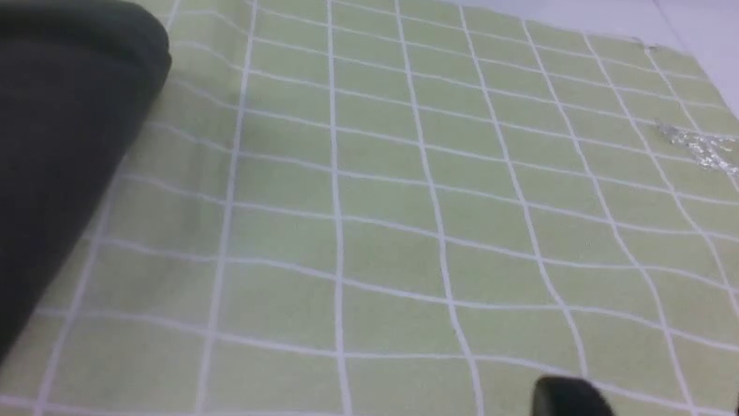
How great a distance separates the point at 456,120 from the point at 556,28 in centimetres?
19.4

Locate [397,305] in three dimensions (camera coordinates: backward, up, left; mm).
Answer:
(-343, -40, -11)

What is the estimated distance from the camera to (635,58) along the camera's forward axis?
2.047 ft

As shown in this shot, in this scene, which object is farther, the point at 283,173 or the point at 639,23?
the point at 639,23

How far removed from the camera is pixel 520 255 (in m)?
0.394

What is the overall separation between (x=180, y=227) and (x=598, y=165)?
0.251 meters

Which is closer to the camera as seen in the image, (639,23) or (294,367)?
(294,367)

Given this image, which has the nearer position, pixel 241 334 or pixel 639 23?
pixel 241 334

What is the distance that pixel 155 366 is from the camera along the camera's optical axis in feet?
0.936

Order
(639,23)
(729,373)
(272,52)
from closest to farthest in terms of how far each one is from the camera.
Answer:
1. (729,373)
2. (272,52)
3. (639,23)

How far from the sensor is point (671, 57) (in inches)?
25.28

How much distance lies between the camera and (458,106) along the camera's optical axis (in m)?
0.497

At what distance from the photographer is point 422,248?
37.8 centimetres

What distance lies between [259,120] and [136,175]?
0.085m

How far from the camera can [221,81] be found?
1.461 ft

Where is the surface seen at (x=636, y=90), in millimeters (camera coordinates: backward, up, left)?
(-580, 80, -181)

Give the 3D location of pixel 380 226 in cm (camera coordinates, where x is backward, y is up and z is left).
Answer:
(-38.3, -0.8, -0.5)

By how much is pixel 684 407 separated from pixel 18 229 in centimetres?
25.8

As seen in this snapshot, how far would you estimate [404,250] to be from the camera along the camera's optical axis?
373 millimetres

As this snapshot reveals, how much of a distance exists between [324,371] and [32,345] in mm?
99

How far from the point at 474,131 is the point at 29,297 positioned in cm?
27.3

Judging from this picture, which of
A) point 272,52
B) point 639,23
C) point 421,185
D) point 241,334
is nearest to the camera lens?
point 241,334

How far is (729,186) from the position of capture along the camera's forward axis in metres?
0.503
